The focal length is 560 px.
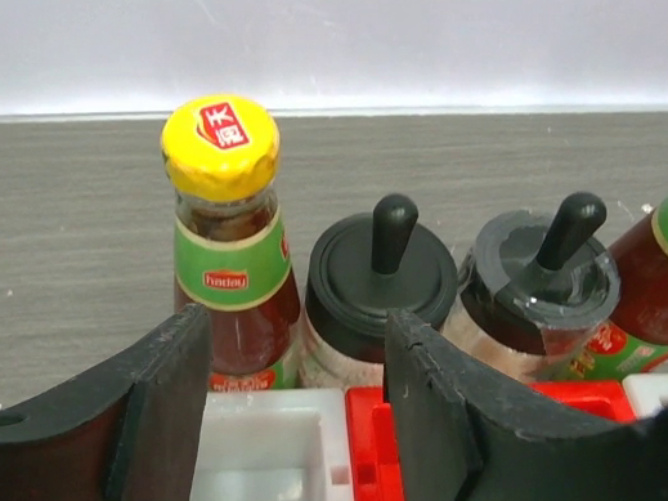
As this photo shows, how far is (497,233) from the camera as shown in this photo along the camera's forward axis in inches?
9.63

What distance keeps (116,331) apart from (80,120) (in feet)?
0.63

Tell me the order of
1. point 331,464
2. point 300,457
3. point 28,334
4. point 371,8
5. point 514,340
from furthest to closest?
point 371,8
point 28,334
point 300,457
point 514,340
point 331,464

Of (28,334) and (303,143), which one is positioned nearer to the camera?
(28,334)

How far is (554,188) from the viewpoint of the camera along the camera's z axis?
41.9 centimetres

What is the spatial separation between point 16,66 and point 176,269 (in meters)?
0.32

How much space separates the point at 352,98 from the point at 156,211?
193 mm

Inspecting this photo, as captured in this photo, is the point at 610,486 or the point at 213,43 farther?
the point at 213,43

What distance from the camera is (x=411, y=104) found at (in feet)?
1.58

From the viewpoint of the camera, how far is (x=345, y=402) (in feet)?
0.74

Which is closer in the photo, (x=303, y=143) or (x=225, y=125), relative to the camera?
(x=225, y=125)

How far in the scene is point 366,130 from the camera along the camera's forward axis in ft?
1.44

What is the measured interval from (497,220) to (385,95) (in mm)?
252

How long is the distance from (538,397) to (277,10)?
37.4cm

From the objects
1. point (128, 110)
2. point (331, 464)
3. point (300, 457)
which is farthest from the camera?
point (128, 110)

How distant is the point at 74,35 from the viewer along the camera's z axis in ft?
1.29

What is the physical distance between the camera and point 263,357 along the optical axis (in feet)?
0.72

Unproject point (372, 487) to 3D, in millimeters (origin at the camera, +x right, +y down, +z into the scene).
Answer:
(14, 87, 205)

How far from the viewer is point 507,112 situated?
0.47m

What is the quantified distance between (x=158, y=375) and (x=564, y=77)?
1.571ft

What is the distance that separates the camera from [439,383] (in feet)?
0.30

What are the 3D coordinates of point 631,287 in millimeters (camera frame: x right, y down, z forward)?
(126, 16, 242)

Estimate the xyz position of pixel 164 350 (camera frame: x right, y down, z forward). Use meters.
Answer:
(-0.033, 0.020, 0.107)
